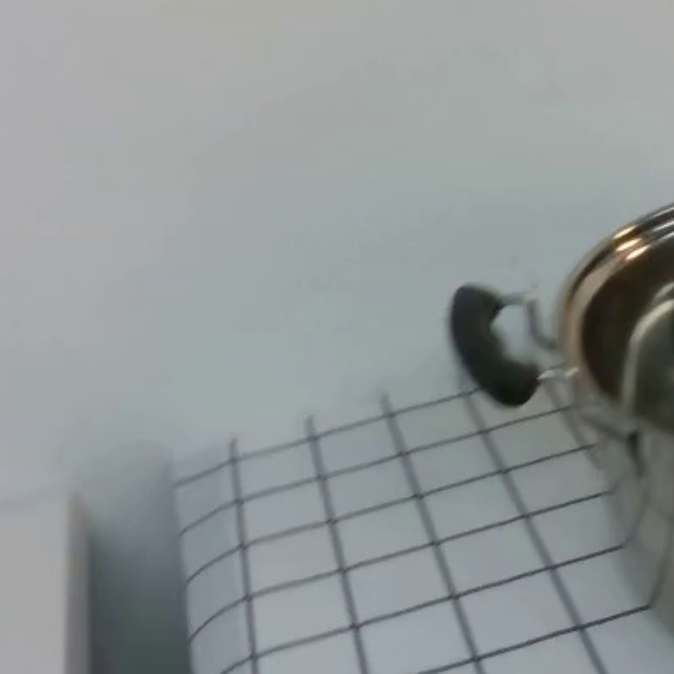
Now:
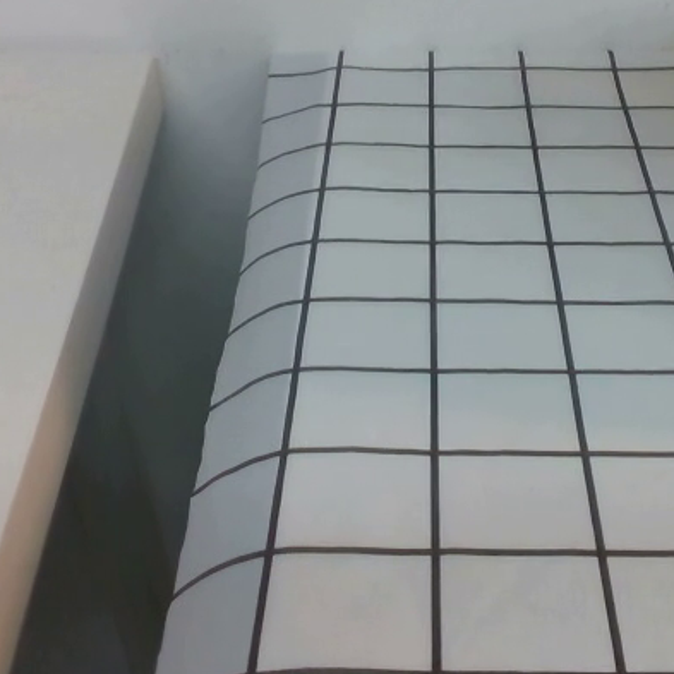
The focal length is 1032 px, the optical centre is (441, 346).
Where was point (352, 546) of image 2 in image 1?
out of view
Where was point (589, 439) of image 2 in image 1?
out of view
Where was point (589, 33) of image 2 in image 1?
[437, 363]
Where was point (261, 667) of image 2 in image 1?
out of view
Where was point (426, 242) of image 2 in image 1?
[349, 629]
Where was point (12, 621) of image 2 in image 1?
out of view
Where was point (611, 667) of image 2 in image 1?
out of view
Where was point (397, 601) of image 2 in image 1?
out of view
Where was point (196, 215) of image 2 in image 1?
[137, 605]
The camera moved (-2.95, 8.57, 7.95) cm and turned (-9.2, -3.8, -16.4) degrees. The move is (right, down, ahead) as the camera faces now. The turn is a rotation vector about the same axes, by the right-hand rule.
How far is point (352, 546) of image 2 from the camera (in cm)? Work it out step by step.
In image 1: out of view, so can't triangulate
Estimated depth ~ 31.2 cm
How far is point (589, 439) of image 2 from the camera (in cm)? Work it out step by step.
In image 1: out of view, so can't triangulate
Estimated depth ~ 34.6 cm
